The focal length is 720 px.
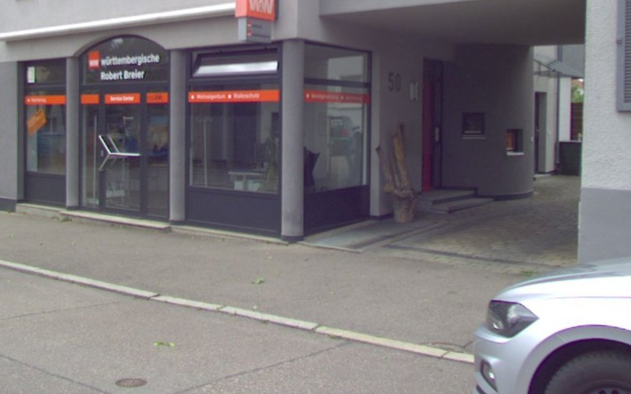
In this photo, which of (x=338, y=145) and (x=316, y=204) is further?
(x=338, y=145)

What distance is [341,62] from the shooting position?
13384 mm

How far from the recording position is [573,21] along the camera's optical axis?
35.6ft

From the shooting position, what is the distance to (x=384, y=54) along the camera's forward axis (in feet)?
38.3

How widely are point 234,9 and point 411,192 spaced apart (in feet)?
13.2

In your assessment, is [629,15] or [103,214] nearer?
[629,15]

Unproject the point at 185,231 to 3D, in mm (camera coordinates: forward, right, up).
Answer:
(11061, -1996, -518)

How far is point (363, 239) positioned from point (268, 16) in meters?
3.29

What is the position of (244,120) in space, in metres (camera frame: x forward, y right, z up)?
(20.11, -1.99, 2.09)

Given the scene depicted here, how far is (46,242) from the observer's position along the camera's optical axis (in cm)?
1052

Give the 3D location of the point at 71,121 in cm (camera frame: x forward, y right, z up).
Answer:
(1259, -437, 130)

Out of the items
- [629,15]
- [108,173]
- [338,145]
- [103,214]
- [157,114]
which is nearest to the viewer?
[629,15]

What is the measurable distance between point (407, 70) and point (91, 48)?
219 inches

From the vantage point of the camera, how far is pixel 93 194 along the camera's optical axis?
42.0 ft

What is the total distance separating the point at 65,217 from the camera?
1254 cm

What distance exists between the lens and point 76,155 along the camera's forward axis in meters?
12.7

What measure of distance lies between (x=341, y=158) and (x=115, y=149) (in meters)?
4.21

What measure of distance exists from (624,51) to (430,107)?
6533 millimetres

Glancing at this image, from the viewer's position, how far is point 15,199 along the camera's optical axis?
44.9 feet

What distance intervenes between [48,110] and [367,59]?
6.57m

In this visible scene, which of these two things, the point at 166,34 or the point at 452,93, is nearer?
the point at 166,34

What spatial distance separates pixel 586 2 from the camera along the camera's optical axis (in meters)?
9.10

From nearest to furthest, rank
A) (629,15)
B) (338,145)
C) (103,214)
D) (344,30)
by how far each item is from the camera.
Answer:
(629,15), (344,30), (103,214), (338,145)
